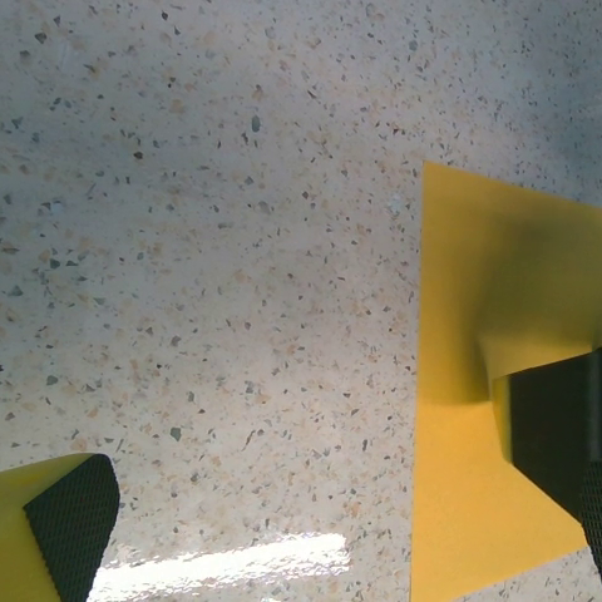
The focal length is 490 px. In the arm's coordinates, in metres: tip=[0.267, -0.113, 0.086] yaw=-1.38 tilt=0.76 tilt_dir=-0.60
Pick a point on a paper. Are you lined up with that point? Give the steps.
Paper: pixel (534, 276)
Going straight down, the gripper lands at: (213, 412)
Gap right in the image: about 0.165 m
Gap up in the image: about 0.052 m
Image right, in the arm's axes = (cos(yaw), sin(yaw)) = (cos(-1.38), sin(-1.38)) = (0.190, -0.982)
Image up, in the arm's axes = (-sin(yaw), cos(yaw)) = (0.982, 0.190)
Move = gap right * image right + gap up * image up = 0.165 * (0.190, -0.982) + 0.052 * (0.982, 0.190) = (0.082, -0.152) m
Target = tip + move = (0.267, -0.113) + (0.082, -0.152) = (0.349, -0.265) m
Length of the move = sqrt(0.082^2 + (-0.152)^2) = 0.173 m
Lined up (within 0.02 m)? 0.173 >= 0.02, so no
